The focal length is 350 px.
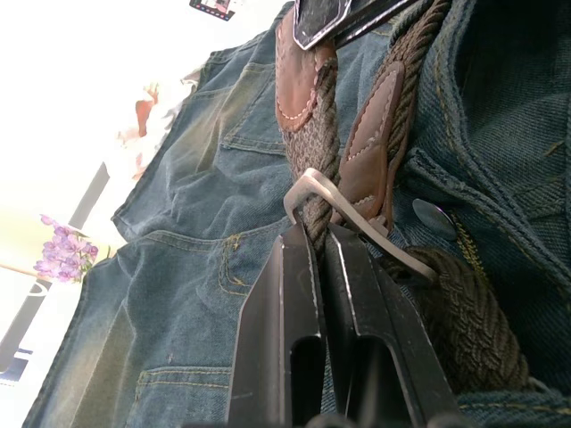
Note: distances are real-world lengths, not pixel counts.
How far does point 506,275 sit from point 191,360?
176 mm

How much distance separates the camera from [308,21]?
104 millimetres

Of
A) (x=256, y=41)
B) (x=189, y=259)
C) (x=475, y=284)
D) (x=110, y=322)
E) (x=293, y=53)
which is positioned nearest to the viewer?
(x=475, y=284)

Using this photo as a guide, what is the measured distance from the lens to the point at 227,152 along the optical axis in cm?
29.1

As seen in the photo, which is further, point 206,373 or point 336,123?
point 206,373

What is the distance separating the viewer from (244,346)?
6.1 centimetres

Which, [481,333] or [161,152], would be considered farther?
[161,152]

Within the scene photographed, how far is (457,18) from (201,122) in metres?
0.351

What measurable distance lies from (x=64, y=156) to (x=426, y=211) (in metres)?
0.827

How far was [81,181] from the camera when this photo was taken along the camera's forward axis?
749 mm

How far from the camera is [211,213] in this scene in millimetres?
265

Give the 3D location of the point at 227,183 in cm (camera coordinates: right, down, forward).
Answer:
(-4.5, -2.3, 26.9)

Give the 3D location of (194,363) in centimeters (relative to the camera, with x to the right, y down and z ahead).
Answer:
(-5.3, 8.6, 20.2)

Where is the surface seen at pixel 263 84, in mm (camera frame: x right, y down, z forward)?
(-21, -120, 324)

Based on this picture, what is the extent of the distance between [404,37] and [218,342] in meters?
0.171

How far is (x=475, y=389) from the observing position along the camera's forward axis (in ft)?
0.239

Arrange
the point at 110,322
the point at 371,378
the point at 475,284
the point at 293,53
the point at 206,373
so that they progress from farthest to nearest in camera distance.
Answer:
the point at 110,322 > the point at 206,373 > the point at 293,53 > the point at 475,284 > the point at 371,378

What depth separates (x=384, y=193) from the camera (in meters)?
0.098

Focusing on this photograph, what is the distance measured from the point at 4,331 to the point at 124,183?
1.232 ft

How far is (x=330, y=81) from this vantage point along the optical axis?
0.101 meters

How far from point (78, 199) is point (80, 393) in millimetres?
549

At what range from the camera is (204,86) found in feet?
1.515

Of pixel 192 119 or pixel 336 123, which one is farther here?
pixel 192 119
